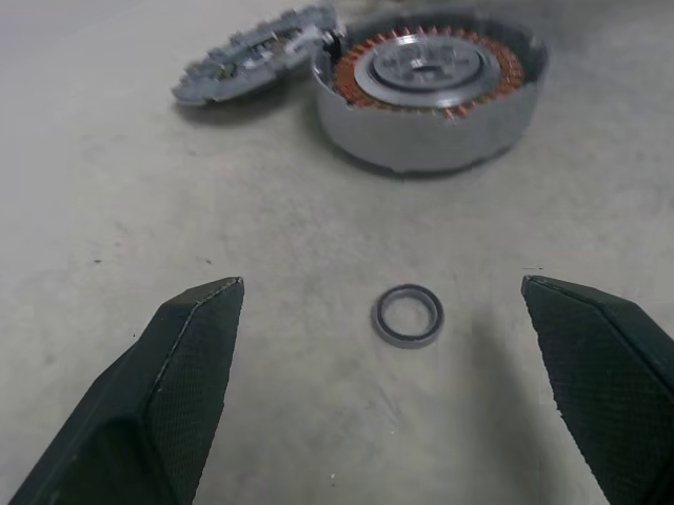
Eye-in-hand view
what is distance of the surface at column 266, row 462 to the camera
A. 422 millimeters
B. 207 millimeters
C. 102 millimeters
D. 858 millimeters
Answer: C.
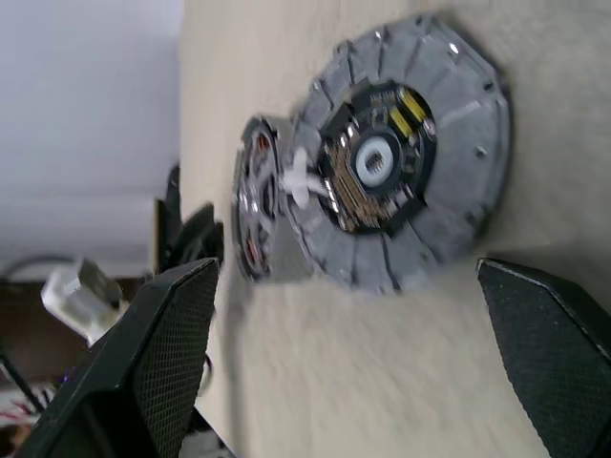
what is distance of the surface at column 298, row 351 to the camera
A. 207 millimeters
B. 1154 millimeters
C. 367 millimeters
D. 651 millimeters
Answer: A.
